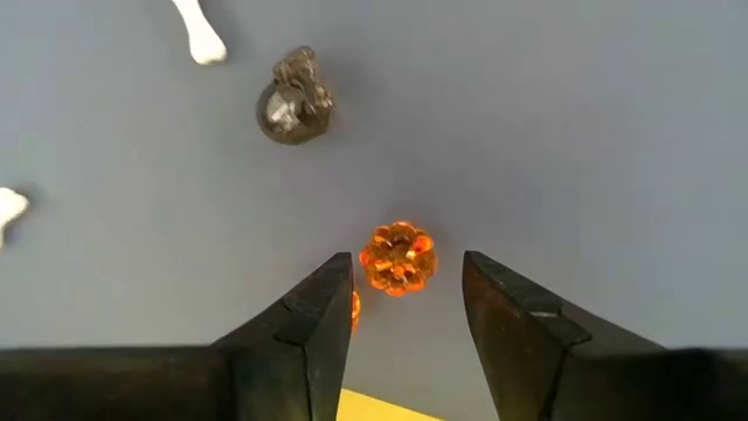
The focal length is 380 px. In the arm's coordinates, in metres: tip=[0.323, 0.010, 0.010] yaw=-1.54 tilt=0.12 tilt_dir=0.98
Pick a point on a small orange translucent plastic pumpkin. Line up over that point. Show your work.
Small orange translucent plastic pumpkin: at (397, 257)
Where the gripper would land: (408, 266)
Error right in the picture ~ -0.004 m
Error up in the picture ~ 0.002 m
Picture right, in the arm's axes = (cos(yaw), sin(yaw)) = (cos(-1.54), sin(-1.54)) = (0.031, -1.000)
Picture up, in the arm's axes = (-sin(yaw), cos(yaw)) = (1.000, 0.031)
Move = error right * picture right + error up * picture up = -0.004 * (0.031, -1.000) + 0.002 * (1.000, 0.031) = (0.002, 0.004) m
Goal = tip + move = (0.323, 0.010) + (0.002, 0.004) = (0.325, 0.014) m
Distance to move = sqrt(0.002**2 + 0.004**2) = 0.004 m
Lined up before the move (within 0.02 m)? 0.004 < 0.02, so yes
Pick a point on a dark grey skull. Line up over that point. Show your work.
Dark grey skull: at (293, 110)
Where the gripper would land: (408, 266)
Error right in the picture ~ -0.032 m
Error up in the picture ~ 0.046 m
Picture right, in the arm's axes = (cos(yaw), sin(yaw)) = (cos(-1.54), sin(-1.54)) = (0.031, -1.000)
Picture up, in the arm's axes = (-sin(yaw), cos(yaw)) = (1.000, 0.031)
Move = error right * picture right + error up * picture up = -0.032 * (0.031, -1.000) + 0.046 * (1.000, 0.031) = (0.045, 0.033) m
Goal = tip + move = (0.323, 0.010) + (0.045, 0.033) = (0.368, 0.043) m
Distance to move = sqrt(0.045**2 + 0.033**2) = 0.056 m
Lined up before the move (within 0.02 m)? 0.056 >= 0.02, so no
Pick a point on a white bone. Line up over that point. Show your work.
White bone: at (200, 30)
Where the gripper would land: (408, 266)
Error right in the picture ~ -0.058 m
Error up in the picture ~ 0.067 m
Picture right, in the arm's axes = (cos(yaw), sin(yaw)) = (cos(-1.54), sin(-1.54)) = (0.031, -1.000)
Picture up, in the arm's axes = (-sin(yaw), cos(yaw)) = (1.000, 0.031)
Move = error right * picture right + error up * picture up = -0.058 * (0.031, -1.000) + 0.067 * (1.000, 0.031) = (0.065, 0.060) m
Goal = tip + move = (0.323, 0.010) + (0.065, 0.060) = (0.388, 0.070) m
Distance to move = sqrt(0.065**2 + 0.060**2) = 0.088 m
Lined up before the move (within 0.02 m)? 0.088 >= 0.02, so no
